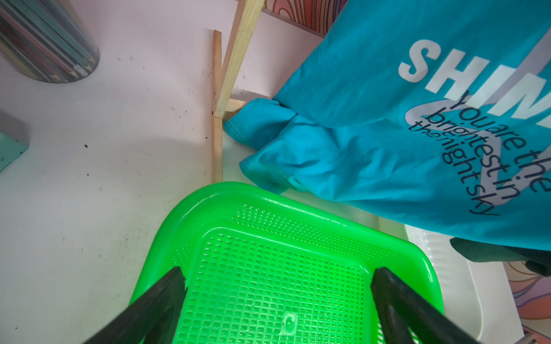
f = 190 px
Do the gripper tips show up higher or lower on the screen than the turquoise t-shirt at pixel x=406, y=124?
lower

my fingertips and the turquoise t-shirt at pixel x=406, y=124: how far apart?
21.0 centimetres

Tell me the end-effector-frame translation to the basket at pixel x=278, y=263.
right 0.3 centimetres, down 15.2 centimetres, forward 12.9 centimetres

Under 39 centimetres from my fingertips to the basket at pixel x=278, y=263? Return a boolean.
true

